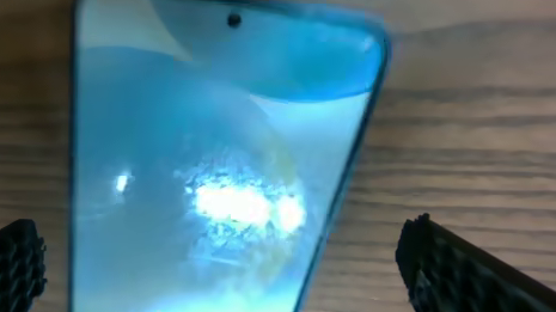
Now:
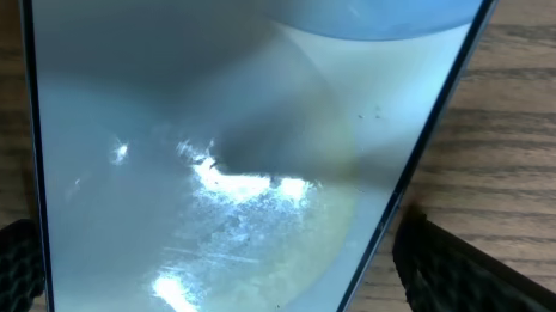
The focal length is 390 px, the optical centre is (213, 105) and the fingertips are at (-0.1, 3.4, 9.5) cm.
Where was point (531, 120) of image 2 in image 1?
[430, 154]
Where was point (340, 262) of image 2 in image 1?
[294, 262]
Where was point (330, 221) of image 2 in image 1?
[285, 230]
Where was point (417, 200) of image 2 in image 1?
[350, 214]
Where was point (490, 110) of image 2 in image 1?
[399, 147]
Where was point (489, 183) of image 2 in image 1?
[407, 200]
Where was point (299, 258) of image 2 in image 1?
[263, 259]
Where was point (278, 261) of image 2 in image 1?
[247, 261]
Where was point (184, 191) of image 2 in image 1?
[177, 207]
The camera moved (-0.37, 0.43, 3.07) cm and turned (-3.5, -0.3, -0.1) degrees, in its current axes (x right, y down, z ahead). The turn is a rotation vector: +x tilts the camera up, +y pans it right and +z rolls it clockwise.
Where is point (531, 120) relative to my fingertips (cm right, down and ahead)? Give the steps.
Match in image 1: (430, 154)
Lens distortion: small
Corrected for the turn = (430, 154) rotated by (3.5, 0.3, 0.1) degrees = (431, 130)
Parallax in x = 431 − 531 = -100 px
Pixels from centre = 431 − 213 = 218 px
Depth = (focal length × move right − pixels from centre × move ahead) / parallax = (390 × (-0.37) − 218 × 3.07) / (-100) = (-144.3 − 669.26) / (-100) = -813.56 / (-100) = 8.1 cm
Right of the camera = (x − centre x) × depth / focal length = (531 − 213) × 8.1 / 390 = 6.6 cm
Down from the camera = (y − centre y) × depth / focal length = (120 − 105) × 8.1 / 390 = 0.3 cm
From the fingertips = (right, down, depth) − fingertips = (6.6, 0.3, 8.1) − (-0.1, 3.4, 9.5) = (6.7, -3.1, -1.4) cm
Would the fingertips close on that exact spot? no
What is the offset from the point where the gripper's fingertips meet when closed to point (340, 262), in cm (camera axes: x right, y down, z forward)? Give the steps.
Match in image 1: (294, 262)
Lens distortion: small
Corrected for the turn = (294, 262) rotated by (3.5, 0.3, 0.1) degrees = (294, 235)
Parallax in x = 294 − 340 = -46 px
Pixels from centre = 294 − 213 = 81 px
Depth = (focal length × move right − pixels from centre × move ahead) / parallax = (390 × (-0.37) − 81 × 3.07) / (-46) = (-144.3 − 248.67) / (-46) = -392.97 / (-46) = 8.5 cm
Right of the camera = (x − centre x) × depth / focal length = (340 − 213) × 8.5 / 390 = 2.8 cm
Down from the camera = (y − centre y) × depth / focal length = (262 − 105) × 8.5 / 390 = 3.4 cm
From the fingertips = (right, down, depth) − fingertips = (2.8, 3.4, 8.5) − (-0.1, 3.4, 9.5) = (2.9, 0.0, -1.0) cm
Would the fingertips close on that exact spot? maybe
